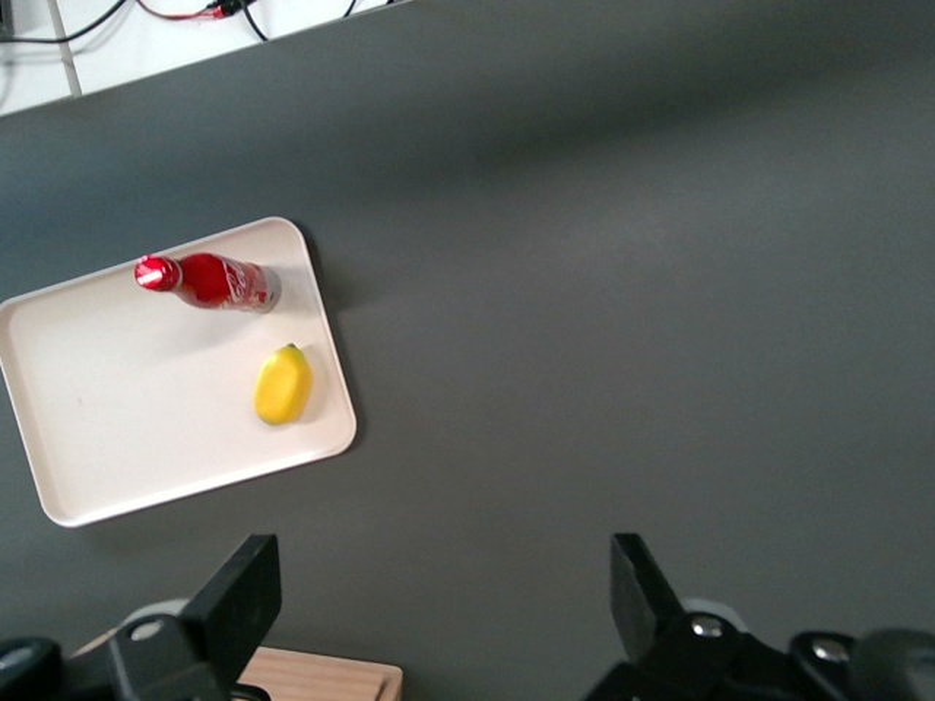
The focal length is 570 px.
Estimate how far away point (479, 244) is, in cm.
60.6
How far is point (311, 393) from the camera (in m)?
0.616
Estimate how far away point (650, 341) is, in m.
0.597
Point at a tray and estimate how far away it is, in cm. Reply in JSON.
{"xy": [119, 411], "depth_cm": 62.8}
